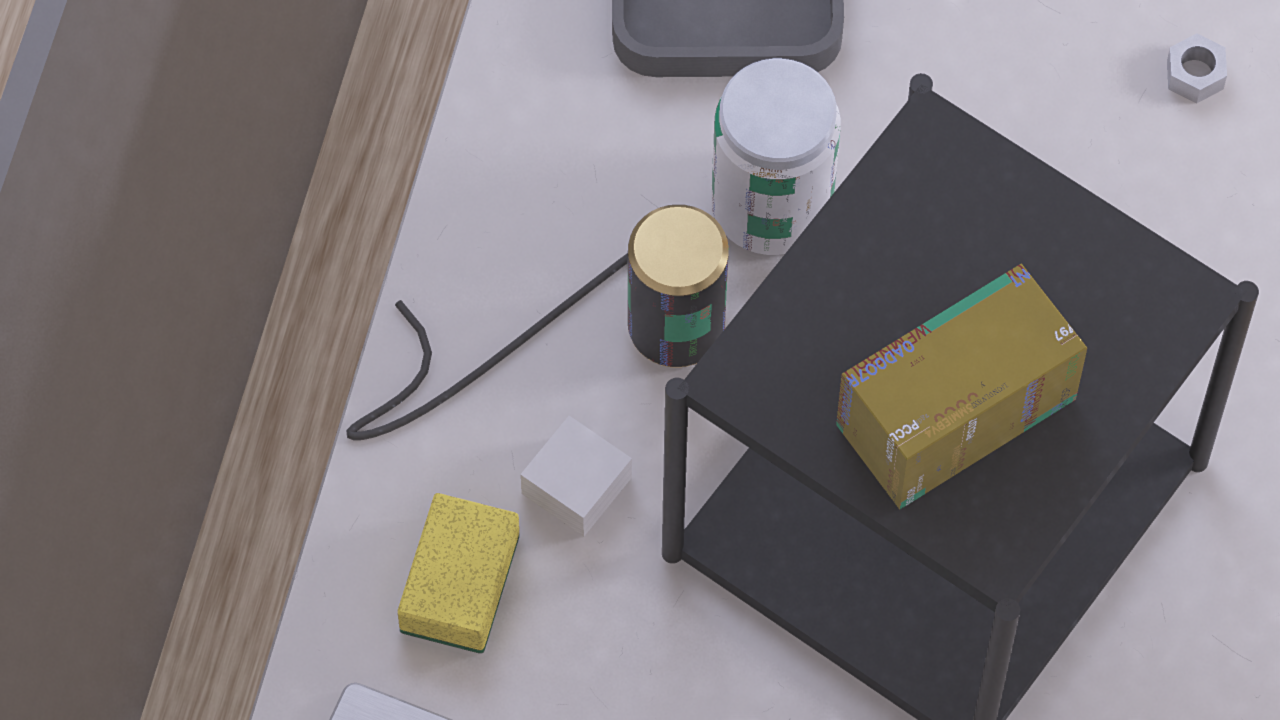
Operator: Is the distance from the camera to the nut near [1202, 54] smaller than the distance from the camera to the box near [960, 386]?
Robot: No
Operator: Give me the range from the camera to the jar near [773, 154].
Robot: About 9.7 feet.
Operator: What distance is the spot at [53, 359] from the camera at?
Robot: Close to 10.4 feet.
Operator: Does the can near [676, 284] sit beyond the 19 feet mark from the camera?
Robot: No
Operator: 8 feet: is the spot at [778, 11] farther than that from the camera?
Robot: Yes
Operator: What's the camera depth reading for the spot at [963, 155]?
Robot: Depth: 9.3 feet.
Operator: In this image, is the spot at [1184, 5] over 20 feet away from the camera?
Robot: No
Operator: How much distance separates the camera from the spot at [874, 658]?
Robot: The depth is 9.7 feet.
